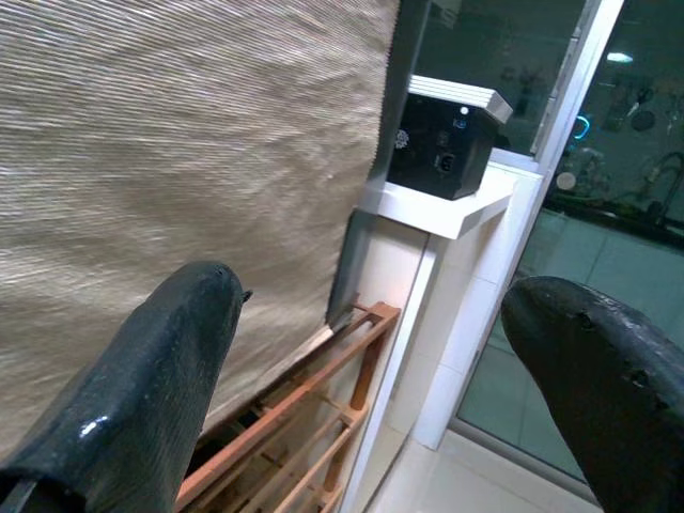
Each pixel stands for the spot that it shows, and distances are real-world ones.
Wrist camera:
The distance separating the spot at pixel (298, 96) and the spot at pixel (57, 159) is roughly 141 mm.
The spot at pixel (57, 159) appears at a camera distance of 151 mm.
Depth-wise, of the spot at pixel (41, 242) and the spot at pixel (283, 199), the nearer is the spot at pixel (41, 242).
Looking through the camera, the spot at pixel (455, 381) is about 1095 mm away.
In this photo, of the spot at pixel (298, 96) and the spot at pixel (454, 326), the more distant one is the spot at pixel (454, 326).
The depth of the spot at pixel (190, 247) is 221 mm.
